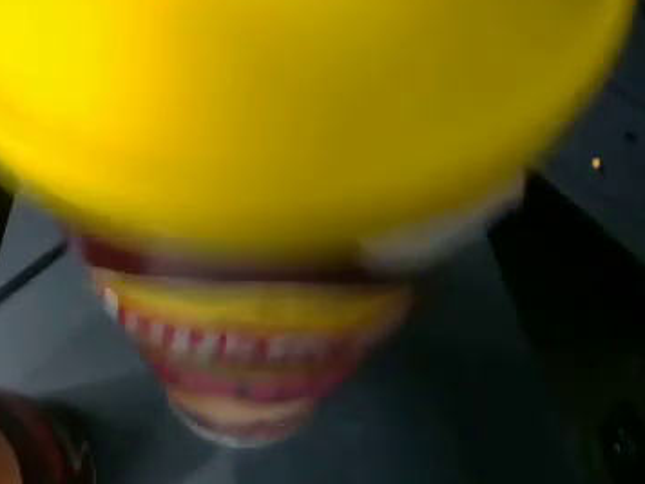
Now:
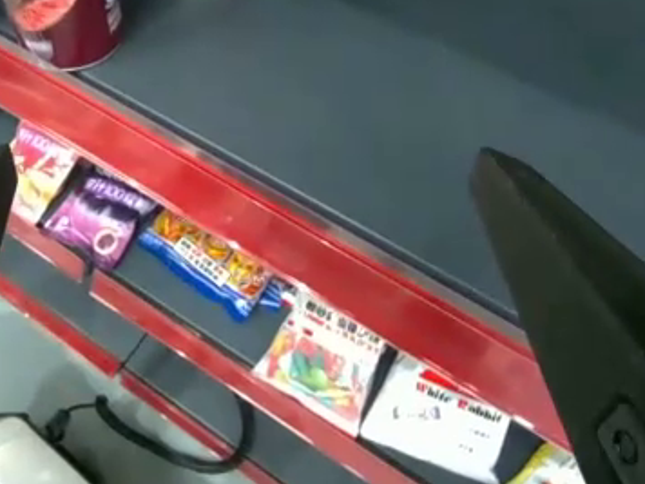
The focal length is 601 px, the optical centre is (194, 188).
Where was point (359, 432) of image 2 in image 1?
out of view
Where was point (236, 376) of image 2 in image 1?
out of view
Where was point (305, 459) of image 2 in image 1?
out of view
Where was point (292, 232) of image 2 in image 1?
out of view
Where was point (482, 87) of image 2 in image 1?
out of view
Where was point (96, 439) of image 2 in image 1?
out of view
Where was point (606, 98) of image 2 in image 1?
out of view
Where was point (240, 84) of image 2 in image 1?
out of view
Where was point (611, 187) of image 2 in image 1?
out of view
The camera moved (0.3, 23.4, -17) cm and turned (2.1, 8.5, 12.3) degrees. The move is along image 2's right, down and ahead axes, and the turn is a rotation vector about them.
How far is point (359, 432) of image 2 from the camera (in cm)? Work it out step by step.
In image 1: out of view, so can't triangulate
Depth ≈ 64.2 cm
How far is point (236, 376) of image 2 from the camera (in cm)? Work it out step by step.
In image 1: out of view, so can't triangulate
Depth ≈ 69.0 cm
